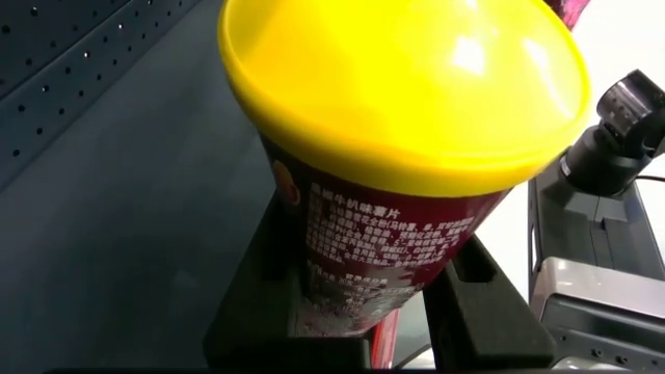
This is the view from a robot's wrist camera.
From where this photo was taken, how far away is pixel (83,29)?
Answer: around 284 millimeters
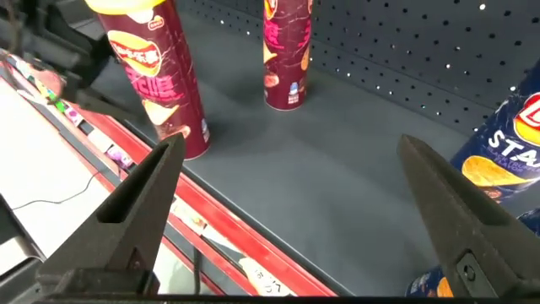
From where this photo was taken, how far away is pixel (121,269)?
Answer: around 65 millimeters
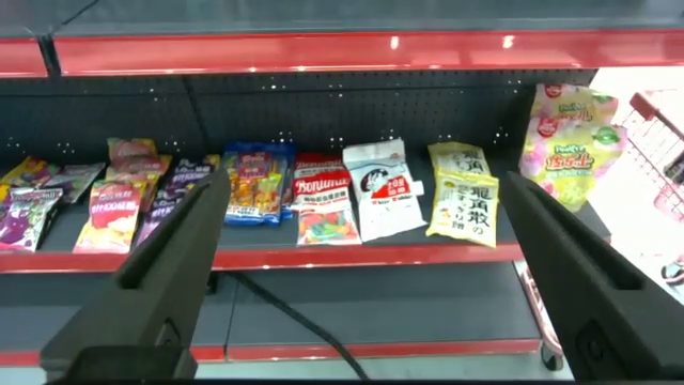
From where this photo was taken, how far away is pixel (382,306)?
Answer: around 999 millimeters
